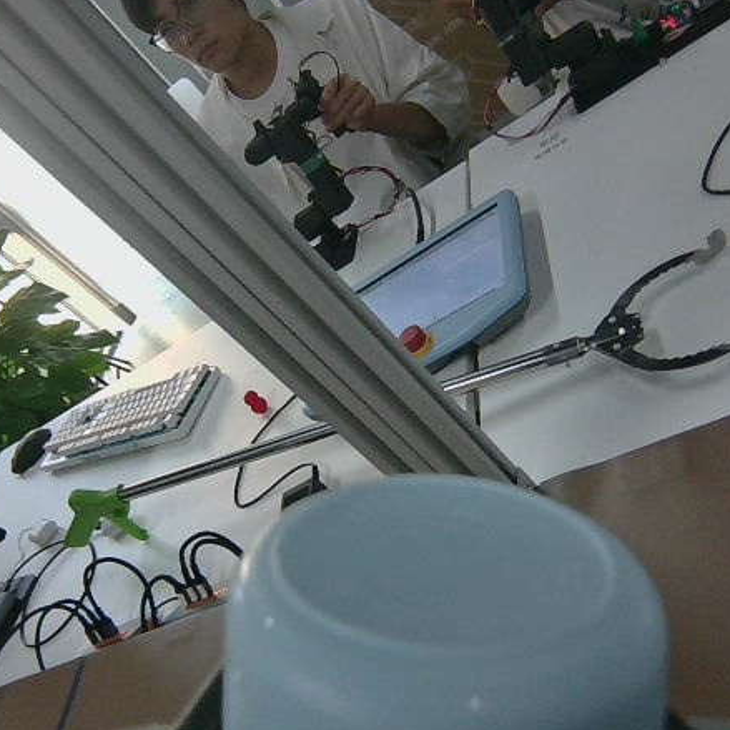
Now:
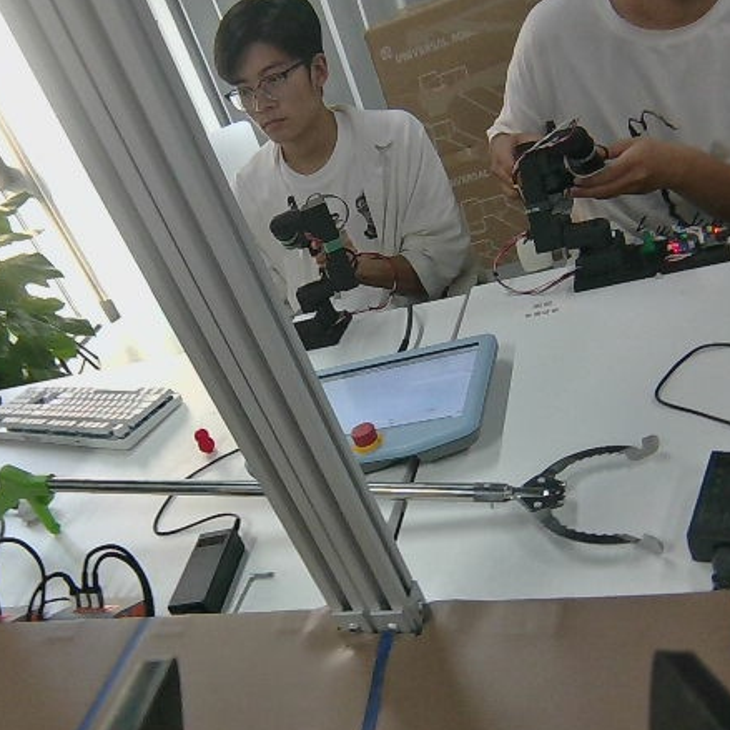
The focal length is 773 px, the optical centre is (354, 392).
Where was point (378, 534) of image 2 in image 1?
[461, 426]
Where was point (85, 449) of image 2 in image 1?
[145, 450]
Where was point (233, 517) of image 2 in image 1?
[310, 467]
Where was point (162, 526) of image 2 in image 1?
[243, 498]
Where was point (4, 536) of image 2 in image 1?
[96, 558]
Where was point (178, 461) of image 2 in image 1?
[237, 430]
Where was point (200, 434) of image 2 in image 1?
[249, 397]
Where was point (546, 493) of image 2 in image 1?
[621, 331]
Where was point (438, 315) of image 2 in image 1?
[444, 192]
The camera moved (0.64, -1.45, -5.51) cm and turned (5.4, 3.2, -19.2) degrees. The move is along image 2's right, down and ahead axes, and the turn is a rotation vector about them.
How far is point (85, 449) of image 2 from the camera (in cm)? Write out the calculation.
In image 1: (145, 450)
Lens distortion: small
With the camera's turn undone = (145, 450) rotated by (-5.4, -3.2, 19.2) degrees = (77, 443)
Shift in x = 77 - 85 = -8 px, too small to triangulate
Estimated depth ≈ 120.2 cm
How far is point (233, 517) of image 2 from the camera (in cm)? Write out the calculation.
In image 1: (310, 467)
Lens distortion: small
With the camera's turn undone = (310, 467) rotated by (-5.4, -3.2, 19.2) degrees = (232, 514)
Shift in y = 514 - 517 = -3 px, too small to triangulate
Estimated depth ≈ 89.5 cm
